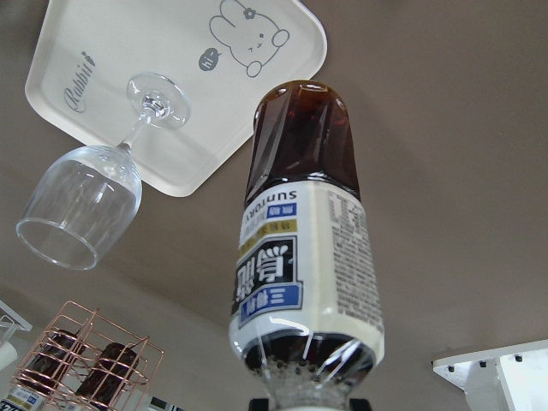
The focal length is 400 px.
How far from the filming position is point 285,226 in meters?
0.172

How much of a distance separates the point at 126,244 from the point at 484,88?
1.867 ft

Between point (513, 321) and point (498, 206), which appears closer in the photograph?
point (498, 206)

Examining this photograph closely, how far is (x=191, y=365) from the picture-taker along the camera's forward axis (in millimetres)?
1068

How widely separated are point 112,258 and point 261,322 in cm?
64.2

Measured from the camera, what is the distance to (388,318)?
67.2 centimetres

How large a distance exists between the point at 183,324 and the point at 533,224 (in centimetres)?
69.2

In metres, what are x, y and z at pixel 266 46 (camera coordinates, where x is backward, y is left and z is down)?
(-0.359, 0.008, -0.143)

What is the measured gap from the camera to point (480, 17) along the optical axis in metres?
0.307

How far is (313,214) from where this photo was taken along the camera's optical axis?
173 mm

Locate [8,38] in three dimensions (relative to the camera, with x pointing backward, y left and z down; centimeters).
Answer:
(-41.0, 27.7, -17.2)

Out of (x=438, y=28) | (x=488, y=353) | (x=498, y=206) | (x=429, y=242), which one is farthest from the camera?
(x=488, y=353)

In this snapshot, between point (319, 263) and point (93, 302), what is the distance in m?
0.870

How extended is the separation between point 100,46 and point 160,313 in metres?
0.613

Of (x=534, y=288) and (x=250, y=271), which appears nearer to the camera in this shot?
(x=250, y=271)

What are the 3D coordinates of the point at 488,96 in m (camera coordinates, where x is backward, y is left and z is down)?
(-0.353, -0.190, -0.096)

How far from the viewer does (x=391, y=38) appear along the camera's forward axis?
0.333 metres

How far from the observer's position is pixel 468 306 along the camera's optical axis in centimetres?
59.7

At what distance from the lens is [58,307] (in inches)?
37.64

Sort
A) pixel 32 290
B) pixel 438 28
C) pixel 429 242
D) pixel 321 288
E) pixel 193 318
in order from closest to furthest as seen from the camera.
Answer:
pixel 321 288 → pixel 438 28 → pixel 429 242 → pixel 193 318 → pixel 32 290

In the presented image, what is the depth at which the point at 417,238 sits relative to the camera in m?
0.510

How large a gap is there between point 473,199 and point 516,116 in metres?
0.112

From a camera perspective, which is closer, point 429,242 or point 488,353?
point 429,242
